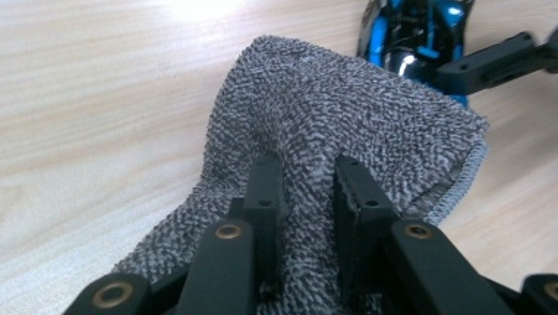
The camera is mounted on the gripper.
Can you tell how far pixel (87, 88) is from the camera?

About 16.5 cm.

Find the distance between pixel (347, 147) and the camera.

About 9.7 cm.

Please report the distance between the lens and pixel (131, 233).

About 13.8 cm.

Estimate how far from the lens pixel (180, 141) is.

About 16.2 cm.

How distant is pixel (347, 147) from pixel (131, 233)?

About 10.2 cm.

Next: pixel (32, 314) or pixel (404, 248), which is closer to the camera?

Pixel (404, 248).

